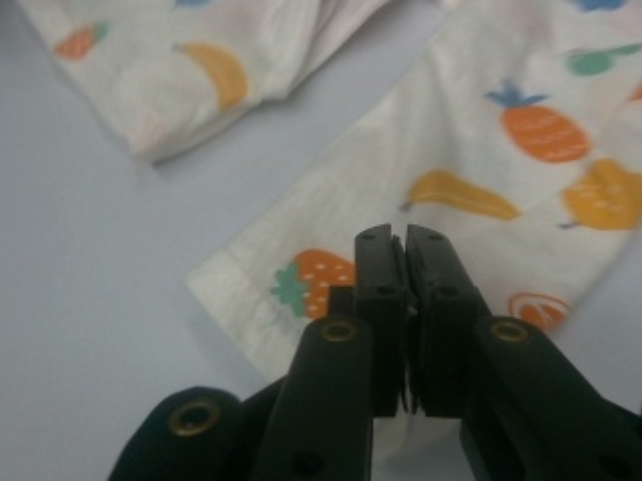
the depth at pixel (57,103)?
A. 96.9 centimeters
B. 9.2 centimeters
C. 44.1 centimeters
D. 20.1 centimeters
D
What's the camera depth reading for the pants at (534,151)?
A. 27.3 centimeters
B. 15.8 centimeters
B
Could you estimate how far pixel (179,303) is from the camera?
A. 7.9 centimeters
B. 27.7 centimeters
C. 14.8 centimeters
C
